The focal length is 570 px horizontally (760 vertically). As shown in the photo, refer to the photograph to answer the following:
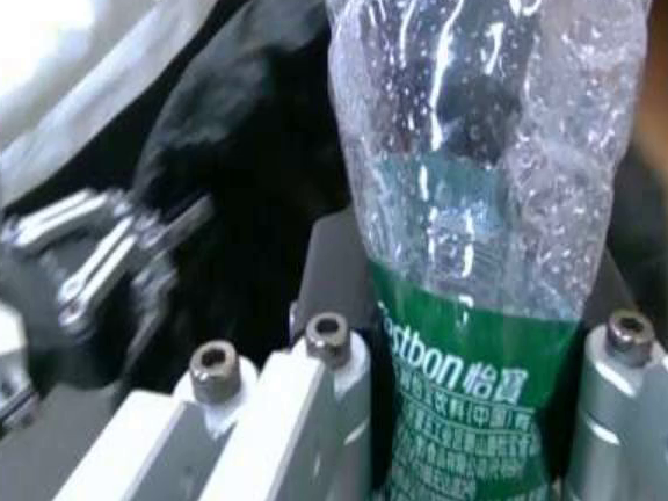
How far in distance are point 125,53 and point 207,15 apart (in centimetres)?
10.6

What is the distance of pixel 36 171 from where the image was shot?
19.64 inches

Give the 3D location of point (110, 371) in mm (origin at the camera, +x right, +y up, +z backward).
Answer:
(-103, -42, -277)

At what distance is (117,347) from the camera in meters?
0.282

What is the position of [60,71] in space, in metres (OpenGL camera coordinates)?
(-0.210, 0.105, -0.457)

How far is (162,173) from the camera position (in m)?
0.300

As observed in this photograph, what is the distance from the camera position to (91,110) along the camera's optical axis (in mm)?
495

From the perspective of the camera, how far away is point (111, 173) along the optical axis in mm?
595

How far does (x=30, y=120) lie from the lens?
462 millimetres

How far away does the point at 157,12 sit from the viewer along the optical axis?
48.7 centimetres

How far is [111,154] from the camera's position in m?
0.583

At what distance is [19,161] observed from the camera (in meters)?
0.475

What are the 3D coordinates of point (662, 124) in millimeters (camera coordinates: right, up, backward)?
(374, 107, -600)
